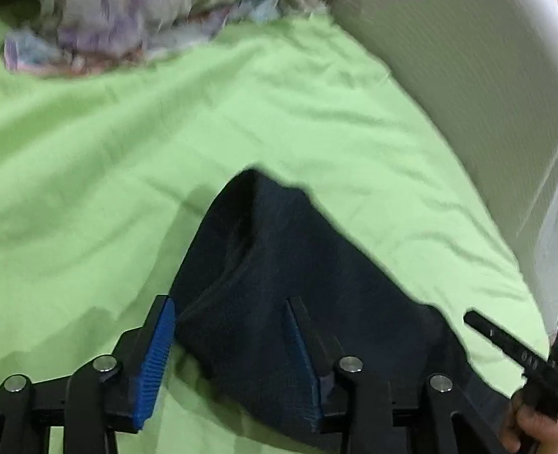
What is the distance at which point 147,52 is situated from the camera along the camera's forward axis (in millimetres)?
209

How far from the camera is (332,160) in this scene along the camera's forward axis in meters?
0.35

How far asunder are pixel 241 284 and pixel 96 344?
89 mm

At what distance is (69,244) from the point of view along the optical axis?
0.488 feet

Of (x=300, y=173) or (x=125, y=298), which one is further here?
(x=300, y=173)

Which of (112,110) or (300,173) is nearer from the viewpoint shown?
(112,110)

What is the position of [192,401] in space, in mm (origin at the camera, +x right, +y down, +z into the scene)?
(-51, 111, 170)

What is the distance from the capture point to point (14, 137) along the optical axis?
129mm

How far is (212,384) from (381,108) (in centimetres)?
42.1

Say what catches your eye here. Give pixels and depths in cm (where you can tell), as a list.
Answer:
- pale padded headboard (462, 50): 39.0 cm
- dark navy pants (285, 268)
- green bedsheet (31, 197): 13.3 cm

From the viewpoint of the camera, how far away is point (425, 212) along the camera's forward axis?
17.64 inches

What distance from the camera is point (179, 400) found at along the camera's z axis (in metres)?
0.17

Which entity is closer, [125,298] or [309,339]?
[309,339]

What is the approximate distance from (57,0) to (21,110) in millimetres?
85

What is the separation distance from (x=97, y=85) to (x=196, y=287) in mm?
155

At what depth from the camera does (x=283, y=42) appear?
0.34 m

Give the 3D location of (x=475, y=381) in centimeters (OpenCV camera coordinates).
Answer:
(23.2, 17.3, 27.3)

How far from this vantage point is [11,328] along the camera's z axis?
0.371 feet
